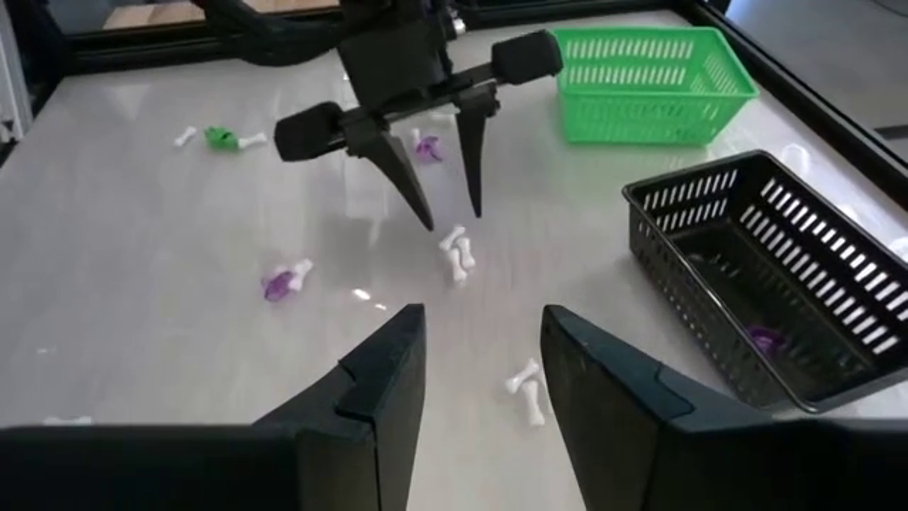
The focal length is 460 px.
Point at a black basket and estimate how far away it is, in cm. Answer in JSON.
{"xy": [783, 286], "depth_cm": 29.7}
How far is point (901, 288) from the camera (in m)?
0.243
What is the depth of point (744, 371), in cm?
23.5
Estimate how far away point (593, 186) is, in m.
0.368
